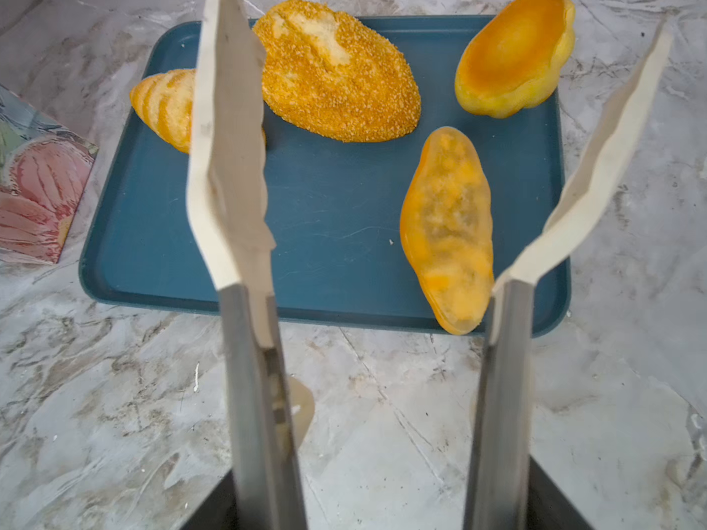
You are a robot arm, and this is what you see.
depth reading for the small long roll located at (448, 228) ... 21.3 centimetres.
the striped croissant located at (162, 106) vs the round bun located at (515, 54) nearer ... The round bun.
spatial distance the speckled oval loaf located at (335, 72) to the striped croissant located at (162, 106) ... 13.8 centimetres.
the dark-teal tray located at (338, 248) camera range ... 26.5 centimetres.
the speckled oval loaf located at (335, 72) distance from lens ... 24.7 centimetres.
distance from the dark-teal tray located at (338, 248) to the round bun located at (515, 54) ... 18.6 centimetres.
